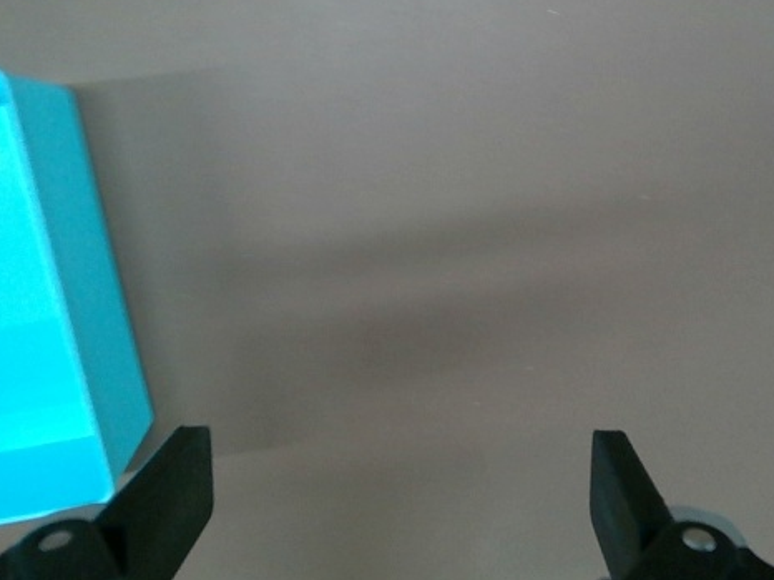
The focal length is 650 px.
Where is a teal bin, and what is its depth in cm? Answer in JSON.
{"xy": [29, 398], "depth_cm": 53.7}
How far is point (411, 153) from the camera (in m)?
0.529
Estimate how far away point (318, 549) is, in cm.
58.5
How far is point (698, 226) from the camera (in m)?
0.553
